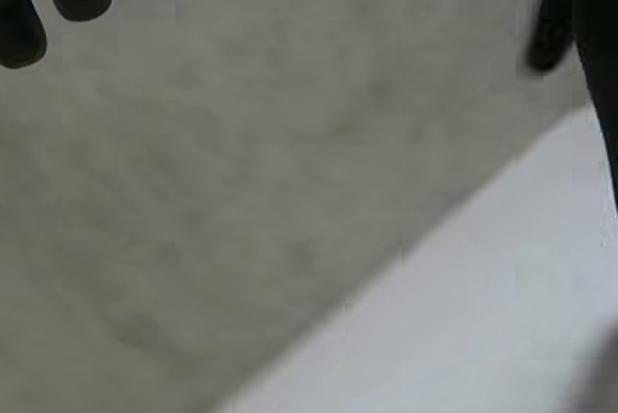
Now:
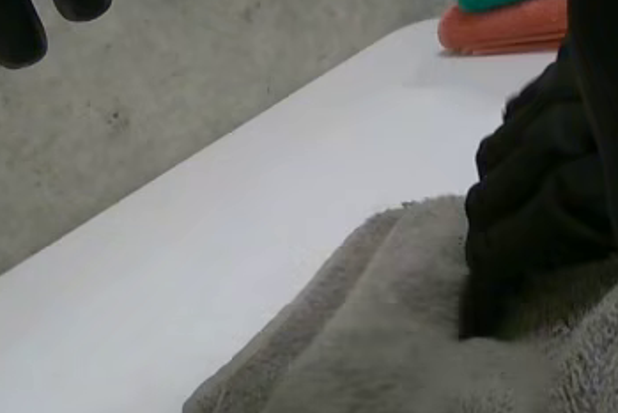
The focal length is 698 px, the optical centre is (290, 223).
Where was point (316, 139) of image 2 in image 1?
[506, 247]
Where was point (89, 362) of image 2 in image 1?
out of view
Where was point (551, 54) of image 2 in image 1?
out of view
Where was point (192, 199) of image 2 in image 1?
[387, 324]
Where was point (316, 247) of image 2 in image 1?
[536, 368]
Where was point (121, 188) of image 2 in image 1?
[312, 319]
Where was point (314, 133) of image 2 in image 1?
[503, 241]
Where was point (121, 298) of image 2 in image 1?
out of view
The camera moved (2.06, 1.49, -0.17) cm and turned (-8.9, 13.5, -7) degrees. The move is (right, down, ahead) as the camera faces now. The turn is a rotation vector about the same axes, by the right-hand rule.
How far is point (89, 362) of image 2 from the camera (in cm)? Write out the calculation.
Same point in image 1: out of view, so can't triangulate
Depth by eye: about 41.6 cm
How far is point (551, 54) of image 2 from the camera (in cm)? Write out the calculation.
Same point in image 1: out of view, so can't triangulate
Depth by eye: about 58.9 cm
